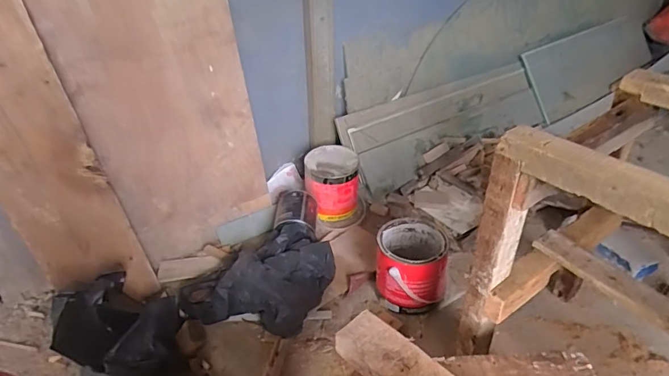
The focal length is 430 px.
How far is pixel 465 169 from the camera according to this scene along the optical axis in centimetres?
139.0

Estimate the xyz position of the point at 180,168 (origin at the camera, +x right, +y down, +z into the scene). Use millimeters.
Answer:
(-364, -45, 1030)

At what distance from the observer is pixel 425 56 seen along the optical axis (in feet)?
4.647

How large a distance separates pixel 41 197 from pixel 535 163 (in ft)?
2.843

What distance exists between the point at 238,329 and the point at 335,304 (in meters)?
0.218

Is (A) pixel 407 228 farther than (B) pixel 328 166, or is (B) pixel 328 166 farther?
(B) pixel 328 166

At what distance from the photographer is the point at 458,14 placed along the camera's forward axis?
1.450 meters

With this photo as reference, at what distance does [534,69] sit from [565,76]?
0.162m

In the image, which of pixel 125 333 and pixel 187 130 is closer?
pixel 125 333

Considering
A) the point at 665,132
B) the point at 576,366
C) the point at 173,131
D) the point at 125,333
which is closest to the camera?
the point at 576,366

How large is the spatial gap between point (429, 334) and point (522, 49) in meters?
1.229

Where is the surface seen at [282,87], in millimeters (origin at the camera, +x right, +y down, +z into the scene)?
(-142, -274, 1188)

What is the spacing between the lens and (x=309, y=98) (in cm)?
125.0

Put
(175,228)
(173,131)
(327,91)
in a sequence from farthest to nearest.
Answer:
(327,91)
(175,228)
(173,131)

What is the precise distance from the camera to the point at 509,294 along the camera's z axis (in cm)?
66.2

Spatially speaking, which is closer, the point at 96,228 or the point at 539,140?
the point at 539,140

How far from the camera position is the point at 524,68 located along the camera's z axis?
165.9 cm

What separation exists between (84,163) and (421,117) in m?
0.971

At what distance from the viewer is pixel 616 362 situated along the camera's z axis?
0.851 meters

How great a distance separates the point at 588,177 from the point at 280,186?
3.065 ft

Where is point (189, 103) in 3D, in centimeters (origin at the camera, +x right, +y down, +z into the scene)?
(-32.8, -19.3, 98.6)

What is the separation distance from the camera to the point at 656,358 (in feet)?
2.824

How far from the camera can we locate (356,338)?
60.1 cm
